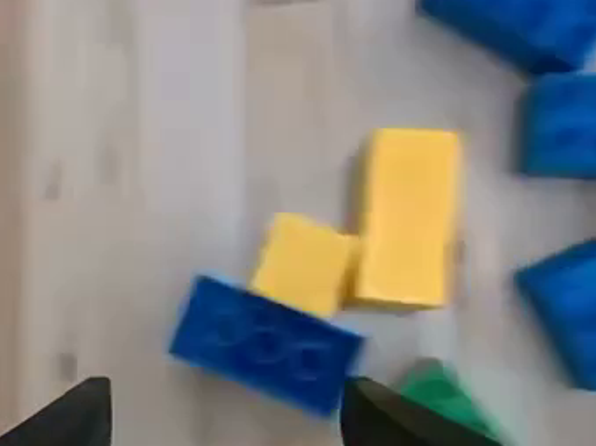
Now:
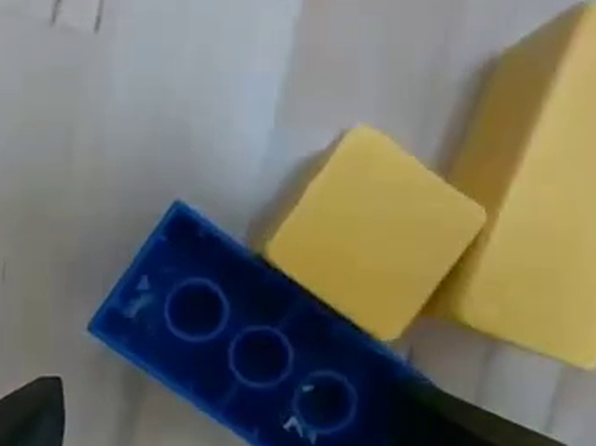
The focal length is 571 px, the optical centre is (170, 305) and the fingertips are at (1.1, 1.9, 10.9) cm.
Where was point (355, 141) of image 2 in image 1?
[281, 222]
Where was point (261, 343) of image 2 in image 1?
[264, 337]
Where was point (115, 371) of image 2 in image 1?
[186, 378]
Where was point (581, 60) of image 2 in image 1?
[382, 158]
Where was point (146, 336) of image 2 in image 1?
[200, 348]
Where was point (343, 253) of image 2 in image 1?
[291, 278]
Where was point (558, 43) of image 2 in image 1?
[371, 151]
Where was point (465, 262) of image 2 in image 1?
[358, 267]
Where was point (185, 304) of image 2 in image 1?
[218, 326]
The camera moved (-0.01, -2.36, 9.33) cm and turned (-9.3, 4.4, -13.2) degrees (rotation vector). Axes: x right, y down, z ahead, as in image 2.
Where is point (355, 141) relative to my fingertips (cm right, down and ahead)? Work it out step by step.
Same point in image 1: (281, 222)
Lens distortion: small
Corrected for the turn = (281, 222) rotated by (9.3, -4.4, 13.2) degrees = (266, 150)
Shift in x = 266 - 355 = -89 px
Pixels from centre = 266 - 170 = 96 px
Depth = (focal length × move right - pixels from centre × move ahead) / shift = (571 × (-0.01) - 96 × 9.33) / (-89) = (-5.71 - 895.68) / (-89) = -901.39 / (-89) = 10.1 cm
Right of the camera = (x - centre x) × depth / focal length = (355 - 170) × 10.1 / 571 = 3.3 cm
Down from the camera = (y - centre y) × depth / focal length = (141 - 305) × 10.1 / 571 = -2.9 cm
From the fingertips = (right, down, depth) - fingertips = (3.3, -2.9, 10.1) - (1.1, 1.9, 10.9) = (2.2, -4.8, -0.8) cm
Between the fingers? no
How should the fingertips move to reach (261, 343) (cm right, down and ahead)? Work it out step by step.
Same point in image 1: (264, 337)
Lens distortion: small
Corrected for the turn = (264, 337) rotated by (9.3, -4.4, 13.2) degrees = (221, 260)
Shift in y = 260 - 343 = -83 px
Pixels from centre = 260 - 305 = -45 px
Depth = (focal length × move down - pixels from centre × move ahead) / shift = (571 × (-2.36) - (-45) × 9.33) / (-83) = (-1347.56 - (-419.85)) / (-83) = -927.71 / (-83) = 11.2 cm
Right of the camera = (x - centre x) × depth / focal length = (261 - 170) × 11.2 / 571 = 1.8 cm
Down from the camera = (y - centre y) × depth / focal length = (343 - 305) × 11.2 / 571 = 0.7 cm
From the fingertips = (right, down, depth) - fingertips = (1.8, 0.7, 11.2) - (1.1, 1.9, 10.9) = (0.7, -1.2, 0.3) cm
Between the fingers? maybe
